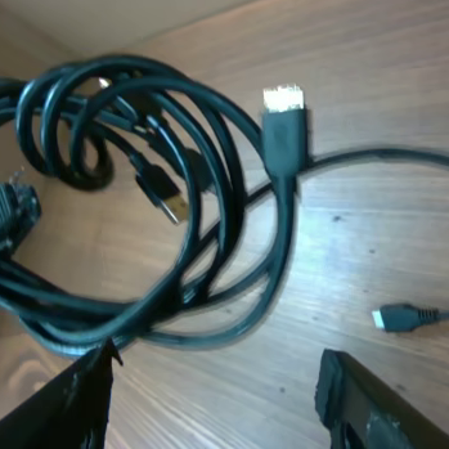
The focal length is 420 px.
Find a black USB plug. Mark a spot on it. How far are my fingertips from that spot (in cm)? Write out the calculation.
Where the fingertips would meet: at (219, 369), depth ≈ 9.5 cm
Black USB plug: at (398, 318), depth ≈ 31.5 cm
Ahead = object depth − fingertip depth = 31.5 − 9.5 = 22.0 cm
Right of the fingertips ≈ 13.5 cm
Down from the fingertips ≈ 4.3 cm
Distance = √(ahead² + right² + down²) = √(22.0² + 13.5² + 4.3²) = 26.2 cm
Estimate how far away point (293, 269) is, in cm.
40.0
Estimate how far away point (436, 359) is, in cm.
29.8
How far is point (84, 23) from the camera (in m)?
0.74
